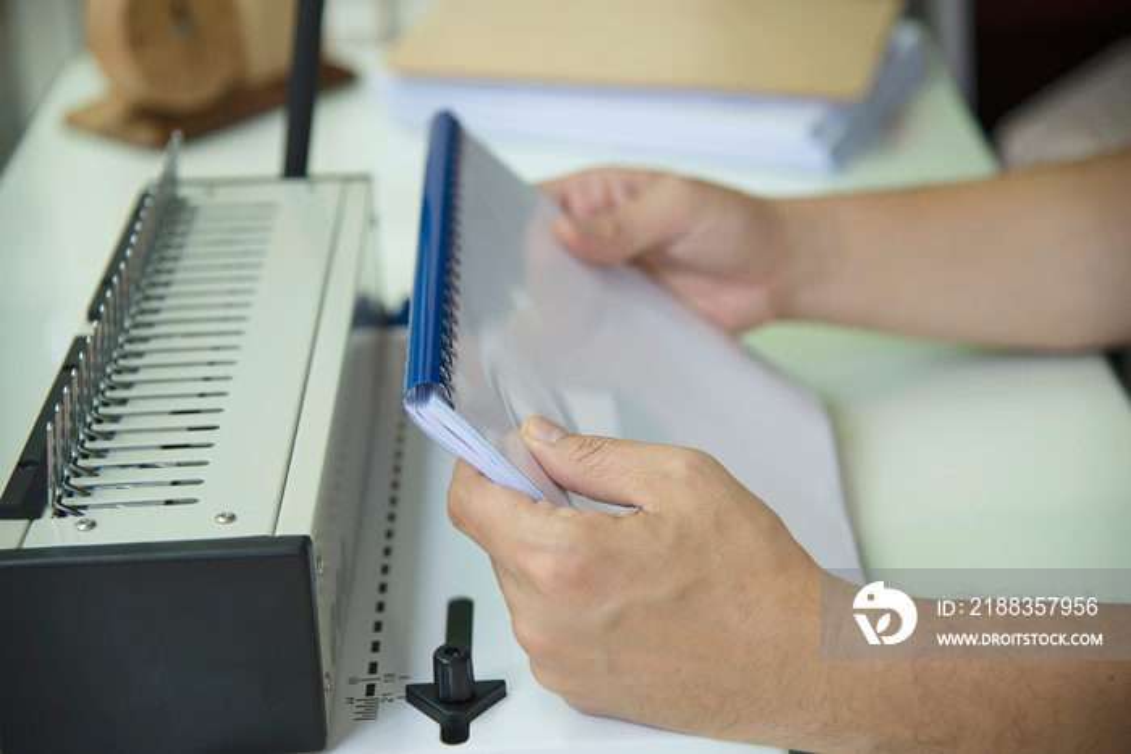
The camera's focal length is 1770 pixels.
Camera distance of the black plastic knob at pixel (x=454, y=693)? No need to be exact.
577 mm

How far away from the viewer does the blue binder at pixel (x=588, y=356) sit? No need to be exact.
672 mm

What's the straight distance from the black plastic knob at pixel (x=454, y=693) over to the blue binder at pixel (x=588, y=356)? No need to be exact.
153 mm

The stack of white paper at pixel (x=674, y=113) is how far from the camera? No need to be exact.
1001 mm

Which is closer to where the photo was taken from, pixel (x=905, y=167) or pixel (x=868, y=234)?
Pixel (x=868, y=234)

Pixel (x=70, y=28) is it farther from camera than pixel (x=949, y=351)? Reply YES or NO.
YES

